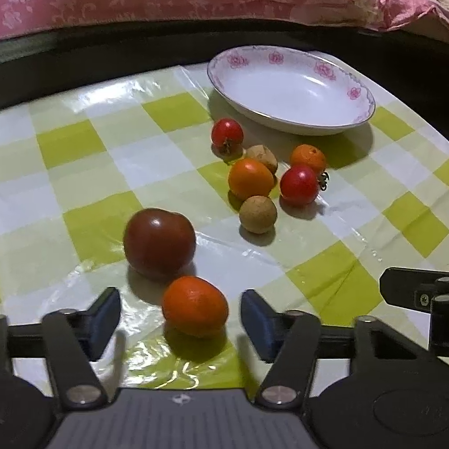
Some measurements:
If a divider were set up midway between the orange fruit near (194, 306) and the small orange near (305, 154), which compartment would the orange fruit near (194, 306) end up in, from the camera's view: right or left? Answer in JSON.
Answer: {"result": "left"}
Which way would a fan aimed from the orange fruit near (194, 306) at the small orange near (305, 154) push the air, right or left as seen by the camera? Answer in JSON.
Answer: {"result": "right"}
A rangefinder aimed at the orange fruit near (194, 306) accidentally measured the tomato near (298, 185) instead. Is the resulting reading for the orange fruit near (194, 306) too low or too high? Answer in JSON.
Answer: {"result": "too high"}
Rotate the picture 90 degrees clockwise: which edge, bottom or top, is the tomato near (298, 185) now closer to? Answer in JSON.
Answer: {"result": "bottom"}
